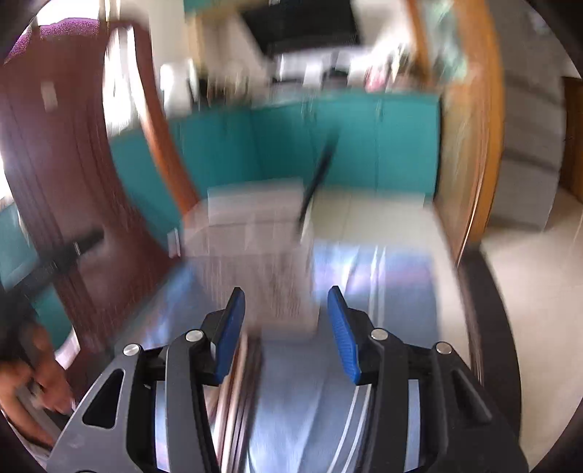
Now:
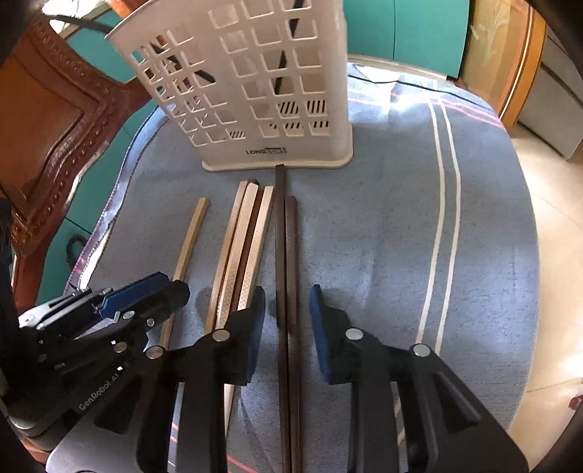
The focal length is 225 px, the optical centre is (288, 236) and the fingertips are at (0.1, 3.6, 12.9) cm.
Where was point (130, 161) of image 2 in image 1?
[170, 297]
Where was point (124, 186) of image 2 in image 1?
[163, 313]
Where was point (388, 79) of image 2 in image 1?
[350, 251]
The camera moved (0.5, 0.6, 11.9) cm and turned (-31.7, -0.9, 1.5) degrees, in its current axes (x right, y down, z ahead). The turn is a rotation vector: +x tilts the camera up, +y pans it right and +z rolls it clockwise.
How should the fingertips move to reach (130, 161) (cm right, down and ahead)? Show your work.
Match in image 1: (170, 297)
Lens distortion: too large to triangulate
Estimated depth ≈ 21.6 cm
Right of the camera ≈ -19.7 cm
Down from the camera ≈ -9.4 cm
Offset = (right, down, depth) − fingertips = (-19.7, -9.4, 21.6) − (0.1, 3.6, 12.9) = (-19.8, -13.0, 8.7) cm
Would closing now pinch that exact spot? no
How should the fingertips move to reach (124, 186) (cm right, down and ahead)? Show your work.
Match in image 1: (163, 313)
Lens distortion: too large to triangulate
Estimated depth ≈ 20.9 cm
Right of the camera ≈ -19.5 cm
Down from the camera ≈ -6.0 cm
Offset = (right, down, depth) − fingertips = (-19.5, -6.0, 20.9) − (0.1, 3.6, 12.9) = (-19.6, -9.6, 8.0) cm
Would closing now pinch that exact spot? no
